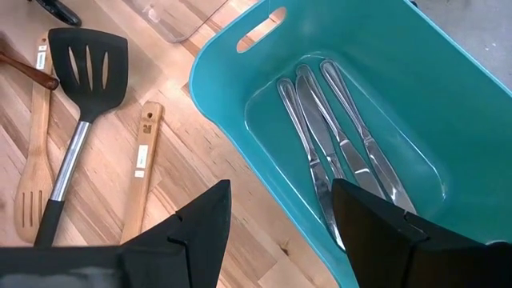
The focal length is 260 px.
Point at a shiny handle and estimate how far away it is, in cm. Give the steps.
Pixel: (66, 170)
Opposite edges: (55, 200), (84, 122)
Size in pixels = sqrt((84 - 55)^2 + (200 - 122)^2) = 83 px
Actual size ≈ 10.6 cm
Depth = focal length * actual size / size in pixels = 260 * 10.6 / 83 = 33.2 cm
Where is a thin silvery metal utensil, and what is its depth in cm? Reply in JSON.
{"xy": [395, 190], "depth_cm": 29.1}
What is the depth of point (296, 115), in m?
0.319
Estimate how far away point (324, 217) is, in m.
0.296
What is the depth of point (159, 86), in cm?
35.5
